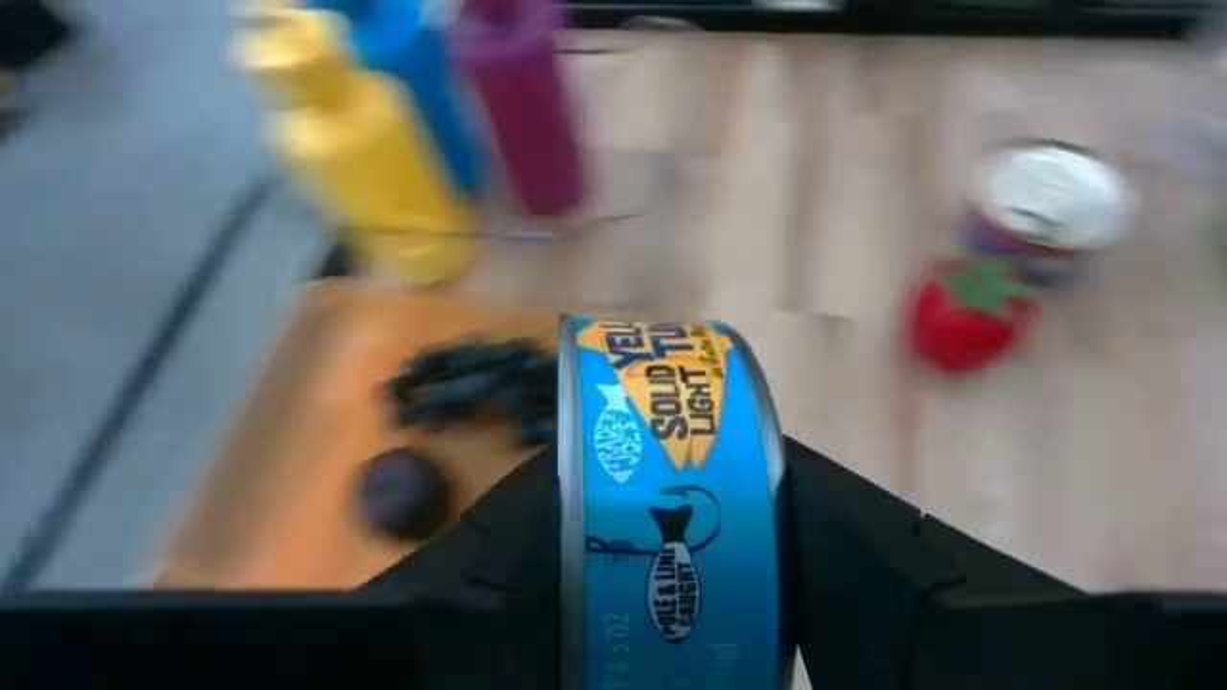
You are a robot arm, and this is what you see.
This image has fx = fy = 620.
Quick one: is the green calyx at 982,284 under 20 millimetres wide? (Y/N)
N.
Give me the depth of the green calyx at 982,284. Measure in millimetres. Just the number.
330
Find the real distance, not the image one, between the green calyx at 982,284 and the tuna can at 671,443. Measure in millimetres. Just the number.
309
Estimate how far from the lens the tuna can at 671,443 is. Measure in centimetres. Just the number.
8.8
